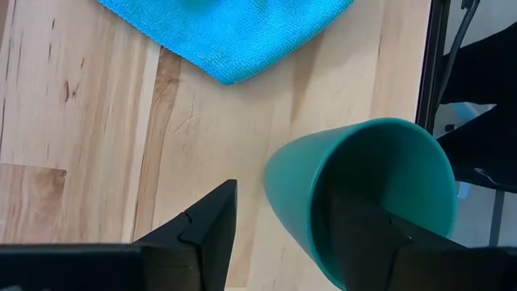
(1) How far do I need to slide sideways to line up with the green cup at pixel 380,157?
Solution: Right by 54 millimeters
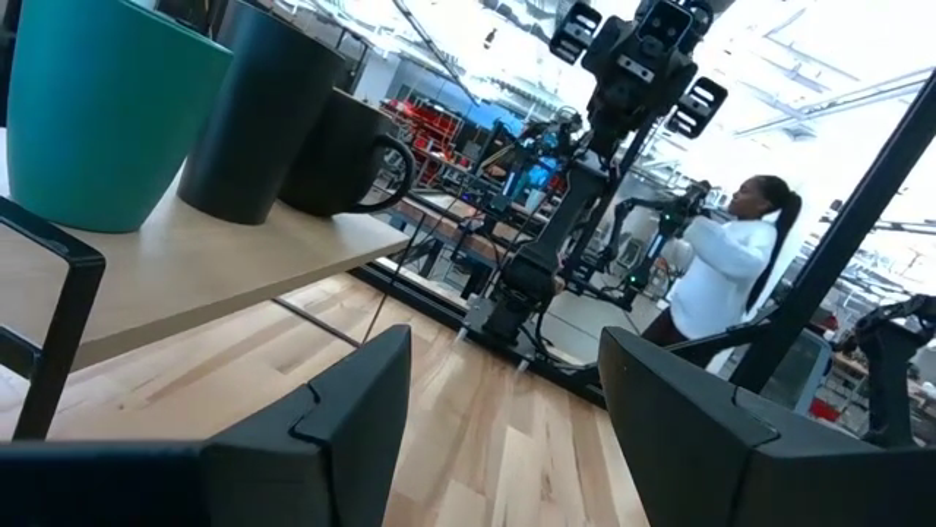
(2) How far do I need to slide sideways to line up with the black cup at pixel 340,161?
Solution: Left by 126 millimeters
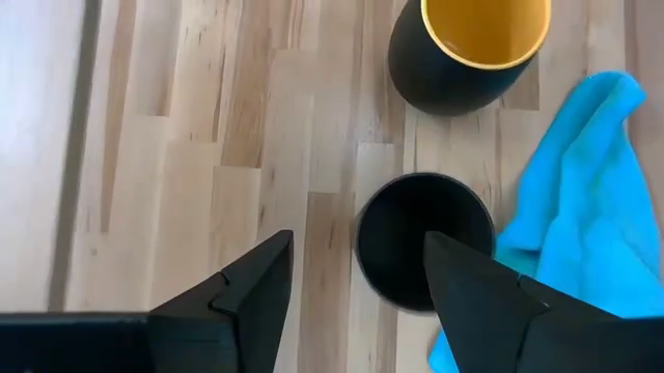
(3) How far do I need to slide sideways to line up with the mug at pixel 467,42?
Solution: Right by 106 millimeters
